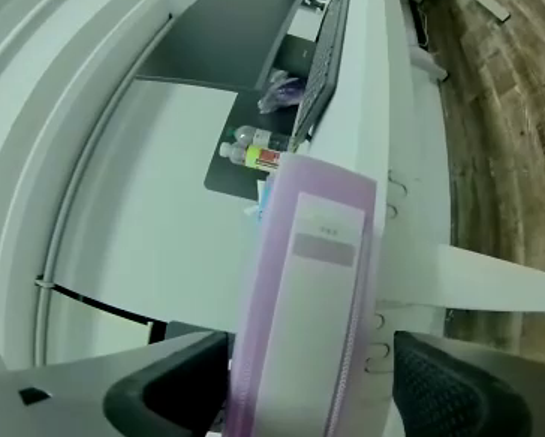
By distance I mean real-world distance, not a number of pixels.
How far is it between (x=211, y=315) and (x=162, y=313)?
207 millimetres

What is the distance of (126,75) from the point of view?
107.5cm

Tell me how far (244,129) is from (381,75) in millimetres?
590

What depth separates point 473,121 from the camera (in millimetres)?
719

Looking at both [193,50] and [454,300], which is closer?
[454,300]

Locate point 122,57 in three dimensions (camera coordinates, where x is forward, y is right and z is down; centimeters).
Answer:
(100.1, -85.4, -87.0)

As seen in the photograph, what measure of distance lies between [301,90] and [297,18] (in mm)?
836

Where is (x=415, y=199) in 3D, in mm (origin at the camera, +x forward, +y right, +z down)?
(148, 106, -15)

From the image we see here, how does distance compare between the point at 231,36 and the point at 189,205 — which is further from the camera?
the point at 189,205

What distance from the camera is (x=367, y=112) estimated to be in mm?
127

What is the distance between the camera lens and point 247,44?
1.604 ft

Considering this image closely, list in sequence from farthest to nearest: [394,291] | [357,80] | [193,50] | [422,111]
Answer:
[422,111], [193,50], [357,80], [394,291]

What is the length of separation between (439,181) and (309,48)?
2.605 ft

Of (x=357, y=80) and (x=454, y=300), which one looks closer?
(x=454, y=300)

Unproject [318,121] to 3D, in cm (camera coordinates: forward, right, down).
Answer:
(29.8, 6.1, -13.6)

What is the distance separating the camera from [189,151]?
1021 mm

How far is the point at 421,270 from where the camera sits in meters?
0.133

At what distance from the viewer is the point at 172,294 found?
882 mm

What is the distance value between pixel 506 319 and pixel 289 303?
910mm

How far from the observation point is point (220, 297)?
2.933ft

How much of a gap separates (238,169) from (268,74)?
309 mm

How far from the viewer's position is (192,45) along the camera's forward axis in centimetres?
48.7

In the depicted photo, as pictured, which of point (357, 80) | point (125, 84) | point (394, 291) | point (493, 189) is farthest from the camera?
point (125, 84)
